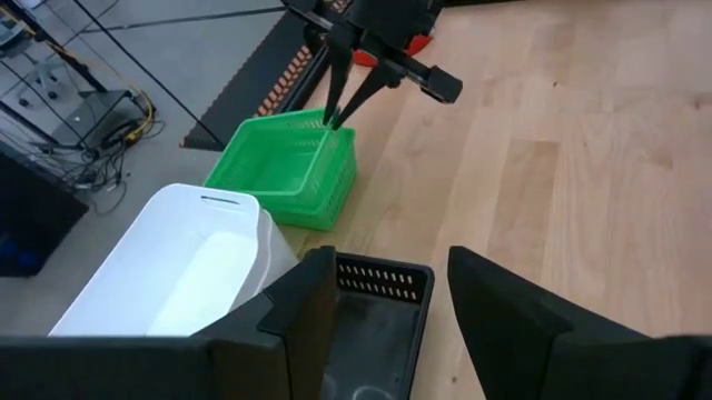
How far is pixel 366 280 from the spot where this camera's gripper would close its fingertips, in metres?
0.226

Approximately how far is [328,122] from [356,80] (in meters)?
0.214

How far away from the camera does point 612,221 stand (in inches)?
12.43

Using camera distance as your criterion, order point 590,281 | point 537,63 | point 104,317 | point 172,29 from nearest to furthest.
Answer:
point 590,281 < point 104,317 < point 537,63 < point 172,29

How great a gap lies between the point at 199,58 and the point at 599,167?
9.895 ft

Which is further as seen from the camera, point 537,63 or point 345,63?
point 537,63

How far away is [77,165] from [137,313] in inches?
102.34

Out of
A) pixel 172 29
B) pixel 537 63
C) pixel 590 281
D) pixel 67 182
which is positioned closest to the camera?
pixel 590 281

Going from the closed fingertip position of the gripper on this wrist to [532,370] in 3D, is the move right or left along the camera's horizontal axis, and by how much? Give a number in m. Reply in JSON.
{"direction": "right", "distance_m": 0.021}

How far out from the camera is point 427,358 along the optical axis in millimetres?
299

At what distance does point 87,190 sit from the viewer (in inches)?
86.32

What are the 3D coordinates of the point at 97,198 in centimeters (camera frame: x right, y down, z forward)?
(-154.3, -2.8, 210.3)

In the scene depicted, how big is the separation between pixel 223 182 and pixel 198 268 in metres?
0.103

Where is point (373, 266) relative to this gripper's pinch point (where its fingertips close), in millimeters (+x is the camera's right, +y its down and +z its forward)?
(2, 35, 202)

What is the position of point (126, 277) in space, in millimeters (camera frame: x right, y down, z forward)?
(-222, 71, 341)

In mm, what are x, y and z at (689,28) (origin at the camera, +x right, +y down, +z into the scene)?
(381, -202, 413)

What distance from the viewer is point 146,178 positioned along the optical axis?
2.069 metres

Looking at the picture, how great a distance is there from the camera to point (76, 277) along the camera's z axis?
1763 millimetres

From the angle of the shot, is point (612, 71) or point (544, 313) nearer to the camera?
point (544, 313)

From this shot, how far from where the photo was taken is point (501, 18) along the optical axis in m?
0.533

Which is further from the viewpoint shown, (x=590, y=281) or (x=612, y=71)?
(x=612, y=71)

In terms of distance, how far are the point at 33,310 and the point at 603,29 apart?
2.377 metres

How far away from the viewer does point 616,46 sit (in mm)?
431

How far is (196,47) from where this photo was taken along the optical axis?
9.493 ft

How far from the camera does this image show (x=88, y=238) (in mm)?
1913

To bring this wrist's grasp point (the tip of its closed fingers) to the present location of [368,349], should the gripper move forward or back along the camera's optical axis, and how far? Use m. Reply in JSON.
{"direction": "forward", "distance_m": 0.207}

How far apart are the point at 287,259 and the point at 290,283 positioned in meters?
0.276
